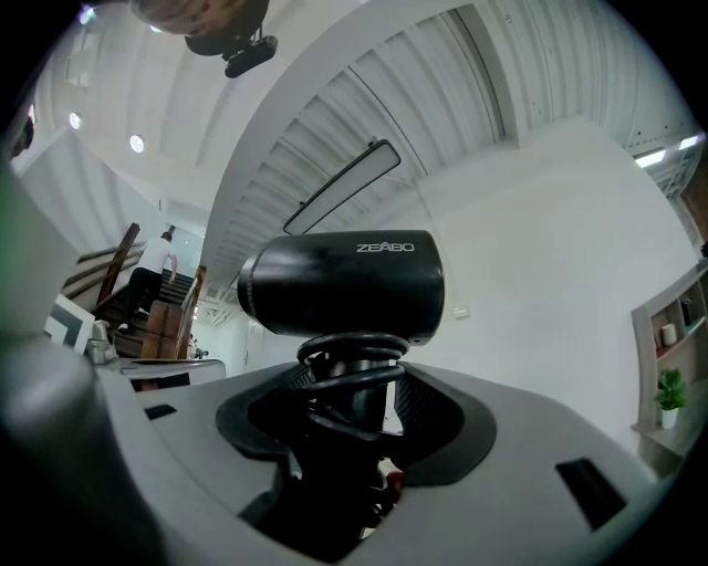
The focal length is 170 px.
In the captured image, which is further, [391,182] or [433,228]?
[391,182]

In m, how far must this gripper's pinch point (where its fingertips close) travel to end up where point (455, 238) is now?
1.20

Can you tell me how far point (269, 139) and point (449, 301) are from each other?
1608mm

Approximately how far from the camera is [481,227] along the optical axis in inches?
35.68

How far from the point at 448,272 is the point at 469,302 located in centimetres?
23.5

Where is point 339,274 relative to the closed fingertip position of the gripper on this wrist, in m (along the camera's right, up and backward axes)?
(-0.001, 0.057, 0.015)

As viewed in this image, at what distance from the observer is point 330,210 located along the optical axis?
128.5cm

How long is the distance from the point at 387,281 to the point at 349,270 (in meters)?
0.02

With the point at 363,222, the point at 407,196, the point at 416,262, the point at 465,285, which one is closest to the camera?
the point at 416,262

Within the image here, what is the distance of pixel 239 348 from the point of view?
11.611 ft

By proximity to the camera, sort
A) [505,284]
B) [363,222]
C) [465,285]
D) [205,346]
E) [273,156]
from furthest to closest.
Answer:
[205,346] → [363,222] → [273,156] → [465,285] → [505,284]

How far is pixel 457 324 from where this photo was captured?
875 millimetres

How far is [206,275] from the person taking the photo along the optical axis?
249.0 centimetres

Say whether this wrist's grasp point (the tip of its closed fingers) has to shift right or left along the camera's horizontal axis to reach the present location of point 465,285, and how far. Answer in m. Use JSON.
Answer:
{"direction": "right", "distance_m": 0.679}

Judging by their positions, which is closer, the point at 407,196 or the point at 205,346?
the point at 407,196

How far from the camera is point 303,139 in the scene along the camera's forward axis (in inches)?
40.19

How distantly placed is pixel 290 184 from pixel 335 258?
1673 mm

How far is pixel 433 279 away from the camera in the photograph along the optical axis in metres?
0.09

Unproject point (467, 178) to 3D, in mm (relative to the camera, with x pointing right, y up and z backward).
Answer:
(886, 814, -1036)

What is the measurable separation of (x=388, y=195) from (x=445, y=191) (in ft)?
1.85

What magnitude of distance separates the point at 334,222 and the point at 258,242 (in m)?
1.14

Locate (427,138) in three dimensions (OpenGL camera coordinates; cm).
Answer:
(57.7, 113.1, -101.1)

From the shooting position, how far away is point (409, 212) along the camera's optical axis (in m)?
1.33

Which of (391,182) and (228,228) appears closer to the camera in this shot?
(391,182)

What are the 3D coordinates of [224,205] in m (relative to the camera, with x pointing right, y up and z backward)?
(-1.234, 0.734, -1.266)

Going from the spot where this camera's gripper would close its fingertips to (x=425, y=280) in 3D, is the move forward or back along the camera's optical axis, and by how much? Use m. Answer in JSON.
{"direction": "back", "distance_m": 0.021}

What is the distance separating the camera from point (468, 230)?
963 millimetres
